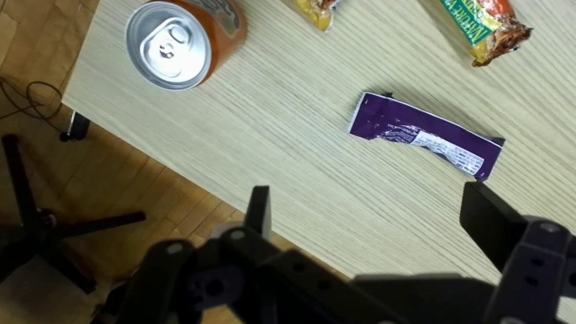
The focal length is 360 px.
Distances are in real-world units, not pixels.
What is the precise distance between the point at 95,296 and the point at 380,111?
5.444 feet

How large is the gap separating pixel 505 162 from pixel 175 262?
339 millimetres

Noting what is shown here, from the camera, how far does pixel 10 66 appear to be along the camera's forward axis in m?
1.157

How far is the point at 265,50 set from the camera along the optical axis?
0.318 m

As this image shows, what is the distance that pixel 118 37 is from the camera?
12.87 inches

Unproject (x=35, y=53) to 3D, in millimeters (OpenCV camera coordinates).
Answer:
(-780, -336, 1127)

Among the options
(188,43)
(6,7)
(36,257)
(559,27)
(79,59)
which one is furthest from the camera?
(36,257)

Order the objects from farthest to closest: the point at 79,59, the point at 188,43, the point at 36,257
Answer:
the point at 36,257 > the point at 79,59 > the point at 188,43

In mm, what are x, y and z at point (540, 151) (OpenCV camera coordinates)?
(238, -10, 330)

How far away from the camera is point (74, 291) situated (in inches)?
61.05

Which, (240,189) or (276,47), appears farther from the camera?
(240,189)

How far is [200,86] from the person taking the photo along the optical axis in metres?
0.339

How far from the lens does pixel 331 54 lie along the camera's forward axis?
1.026 feet

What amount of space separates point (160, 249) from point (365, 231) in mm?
312

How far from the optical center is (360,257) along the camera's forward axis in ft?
1.331

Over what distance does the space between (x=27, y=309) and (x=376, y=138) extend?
1.935 m

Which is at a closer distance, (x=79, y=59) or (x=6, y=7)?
(x=79, y=59)

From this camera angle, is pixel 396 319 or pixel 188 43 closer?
pixel 396 319

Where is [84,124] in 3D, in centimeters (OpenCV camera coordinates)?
(-67.1, -12.3, 119.9)

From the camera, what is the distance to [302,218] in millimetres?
393

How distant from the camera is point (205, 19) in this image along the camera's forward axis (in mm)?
219

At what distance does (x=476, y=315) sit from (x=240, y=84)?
0.945 feet

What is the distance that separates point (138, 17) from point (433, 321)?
0.722 feet
